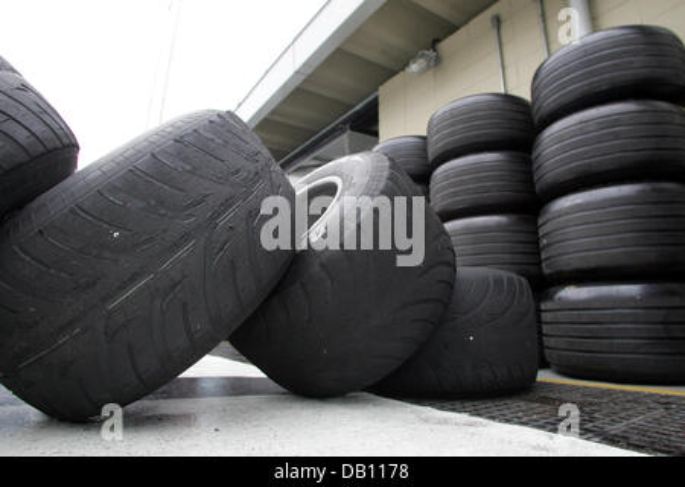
Q: the slick tire near (480, 127), width
Measure in m. Tell me briefly.
A: Maybe 0.3 m.
Q: how far away is the slick tire near (480, 127) from the camera in this shot
Measure in m. Answer in a sentence.
A: Its depth is about 2.7 m.
Q: Roughly how long would you say the slick tire near (480, 127) is in m? Answer in a sentence.
A: I'd guess 0.6 m.
